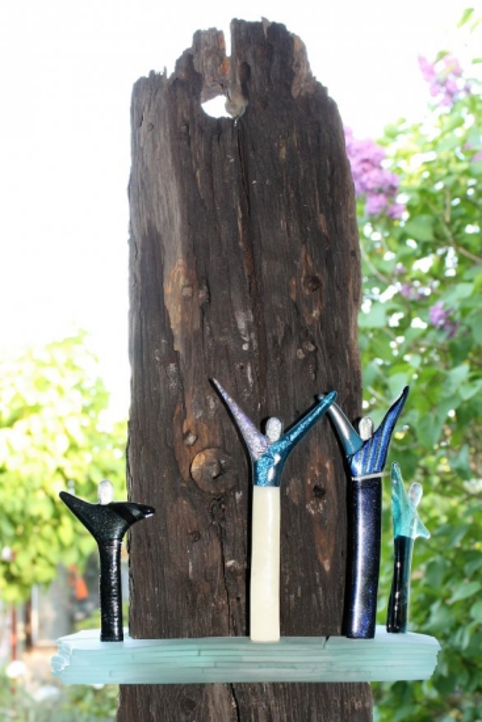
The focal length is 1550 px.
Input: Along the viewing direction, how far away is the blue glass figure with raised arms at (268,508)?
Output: approximately 1386 mm
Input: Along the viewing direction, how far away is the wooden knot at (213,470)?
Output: approximately 1421 mm
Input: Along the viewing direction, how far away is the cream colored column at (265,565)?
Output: approximately 1386 mm
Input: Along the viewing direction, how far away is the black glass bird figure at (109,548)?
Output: approximately 1431 mm
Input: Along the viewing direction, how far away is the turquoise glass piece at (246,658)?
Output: approximately 1385 mm
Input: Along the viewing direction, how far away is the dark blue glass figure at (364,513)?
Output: approximately 1434 mm
